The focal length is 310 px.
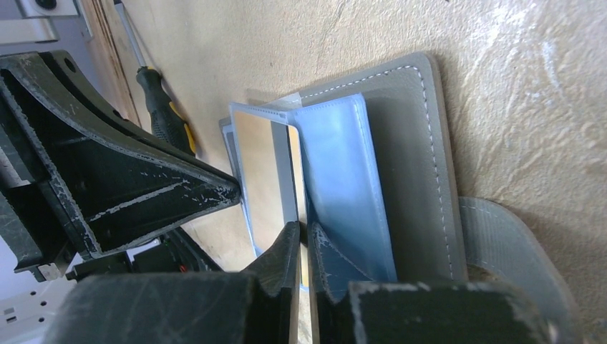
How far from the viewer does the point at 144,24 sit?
276 mm

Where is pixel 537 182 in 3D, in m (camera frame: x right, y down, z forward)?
(0.054, 0.001, 0.073)

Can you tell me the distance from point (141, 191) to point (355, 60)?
0.135 m

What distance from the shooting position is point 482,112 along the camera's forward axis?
0.253 ft

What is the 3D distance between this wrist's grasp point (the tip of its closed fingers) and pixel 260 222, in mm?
44

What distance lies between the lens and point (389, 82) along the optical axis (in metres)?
0.093

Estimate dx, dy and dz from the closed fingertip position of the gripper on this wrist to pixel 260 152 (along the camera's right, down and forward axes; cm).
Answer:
(-2.3, -3.8, 0.9)

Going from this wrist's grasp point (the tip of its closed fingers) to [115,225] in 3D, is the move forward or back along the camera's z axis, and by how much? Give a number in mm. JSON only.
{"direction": "forward", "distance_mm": 19}

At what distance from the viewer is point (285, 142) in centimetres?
13.7

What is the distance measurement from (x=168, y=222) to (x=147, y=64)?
8.19 inches

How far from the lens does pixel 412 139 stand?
0.303 feet

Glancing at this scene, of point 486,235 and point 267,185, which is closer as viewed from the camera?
point 486,235

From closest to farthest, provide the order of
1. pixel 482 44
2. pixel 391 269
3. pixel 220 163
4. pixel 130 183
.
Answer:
1. pixel 482 44
2. pixel 391 269
3. pixel 130 183
4. pixel 220 163

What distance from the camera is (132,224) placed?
6.80 inches

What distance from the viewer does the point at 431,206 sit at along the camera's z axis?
94mm

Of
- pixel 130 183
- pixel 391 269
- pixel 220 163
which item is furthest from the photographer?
pixel 220 163

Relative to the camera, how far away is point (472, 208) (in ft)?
0.284

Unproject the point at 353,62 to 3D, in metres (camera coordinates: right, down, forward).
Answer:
(0.015, -0.038, 0.104)

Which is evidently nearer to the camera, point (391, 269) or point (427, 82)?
point (427, 82)

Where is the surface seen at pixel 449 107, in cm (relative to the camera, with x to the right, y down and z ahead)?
(3.8, -1.9, 8.3)

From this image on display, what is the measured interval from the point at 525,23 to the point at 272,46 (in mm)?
99

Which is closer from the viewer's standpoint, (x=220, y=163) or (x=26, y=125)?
(x=26, y=125)

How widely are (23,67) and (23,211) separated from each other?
0.199 feet

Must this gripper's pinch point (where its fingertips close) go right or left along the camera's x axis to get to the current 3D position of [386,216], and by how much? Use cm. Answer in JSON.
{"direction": "right", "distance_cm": 3.0}

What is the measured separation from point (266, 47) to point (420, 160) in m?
0.089

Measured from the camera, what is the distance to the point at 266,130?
0.484 feet

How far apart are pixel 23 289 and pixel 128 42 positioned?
0.317 m
